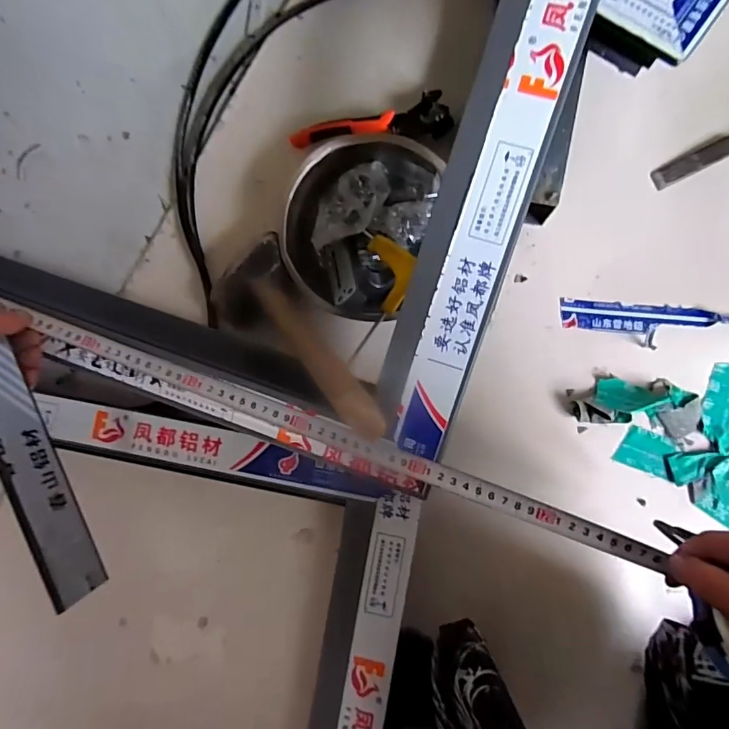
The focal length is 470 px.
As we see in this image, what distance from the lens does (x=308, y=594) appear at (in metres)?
0.50

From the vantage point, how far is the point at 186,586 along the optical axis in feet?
1.65

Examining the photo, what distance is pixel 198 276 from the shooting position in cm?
52.7

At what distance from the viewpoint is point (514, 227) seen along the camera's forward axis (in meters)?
0.34

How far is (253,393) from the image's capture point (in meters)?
0.38

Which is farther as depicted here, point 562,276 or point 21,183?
point 21,183

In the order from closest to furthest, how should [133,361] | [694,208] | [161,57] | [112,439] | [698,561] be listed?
[698,561] → [133,361] → [112,439] → [694,208] → [161,57]

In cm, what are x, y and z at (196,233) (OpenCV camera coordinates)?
(-19.1, -14.9, 52.8)

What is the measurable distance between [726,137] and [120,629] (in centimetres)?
83.5

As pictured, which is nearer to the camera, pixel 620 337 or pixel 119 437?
pixel 119 437

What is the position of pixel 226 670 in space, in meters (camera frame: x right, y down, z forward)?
(-0.146, 0.324, 0.493)

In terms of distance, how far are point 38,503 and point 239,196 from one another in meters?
0.36

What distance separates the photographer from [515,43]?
12.91 inches

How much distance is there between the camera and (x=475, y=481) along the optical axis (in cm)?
35.5

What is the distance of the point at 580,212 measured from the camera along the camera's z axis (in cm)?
50.6

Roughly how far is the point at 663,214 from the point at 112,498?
71.6 cm

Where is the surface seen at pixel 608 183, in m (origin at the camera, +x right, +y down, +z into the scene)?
(0.264, -0.196, 0.505)

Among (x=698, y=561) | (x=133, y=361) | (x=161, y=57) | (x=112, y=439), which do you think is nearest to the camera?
(x=698, y=561)

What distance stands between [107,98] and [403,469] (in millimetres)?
564

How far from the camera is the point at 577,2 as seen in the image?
31.9 centimetres

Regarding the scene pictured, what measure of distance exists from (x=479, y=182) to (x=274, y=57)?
35.3cm

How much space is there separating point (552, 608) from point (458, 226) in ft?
1.36

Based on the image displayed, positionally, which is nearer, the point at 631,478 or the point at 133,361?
the point at 133,361
